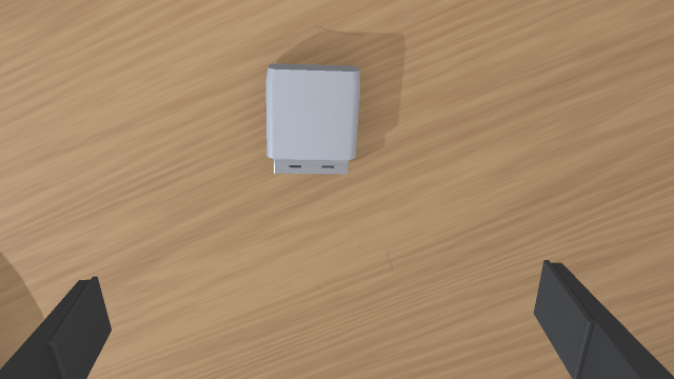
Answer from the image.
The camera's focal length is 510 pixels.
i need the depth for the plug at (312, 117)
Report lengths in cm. 20.9 centimetres.
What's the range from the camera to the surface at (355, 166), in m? About 0.233 metres.
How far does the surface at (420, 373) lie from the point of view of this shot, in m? Looks like 0.294 metres.
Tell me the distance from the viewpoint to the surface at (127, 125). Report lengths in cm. It's 21.6 centimetres away.
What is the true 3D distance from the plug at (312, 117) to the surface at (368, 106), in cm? ~2.7 centimetres
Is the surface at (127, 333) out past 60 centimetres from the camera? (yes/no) No.
